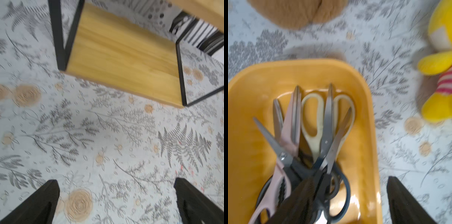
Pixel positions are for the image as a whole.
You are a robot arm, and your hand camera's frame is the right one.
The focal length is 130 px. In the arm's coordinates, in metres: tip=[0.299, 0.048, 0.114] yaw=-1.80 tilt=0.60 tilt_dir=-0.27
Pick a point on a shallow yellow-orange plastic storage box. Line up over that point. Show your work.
Shallow yellow-orange plastic storage box: pixel (236, 136)
Going straight down, the gripper lands at: (349, 157)
Error right in the image ~ -0.129 m
Error up in the image ~ 0.030 m
Image right, in the arm's axes = (cos(yaw), sin(yaw)) = (cos(-1.80), sin(-1.80)) = (-0.227, -0.974)
Image up, in the arm's axes = (-sin(yaw), cos(yaw)) = (0.974, -0.227)
Move = error right * image right + error up * image up = -0.129 * (-0.227, -0.974) + 0.030 * (0.974, -0.227) = (0.059, 0.119) m
Target = tip + move = (0.299, 0.048) + (0.059, 0.119) = (0.358, 0.167) m
Length of the move = sqrt(0.059**2 + 0.119**2) = 0.133 m
Lined up already (within 0.02 m)? 0.133 >= 0.02, so no
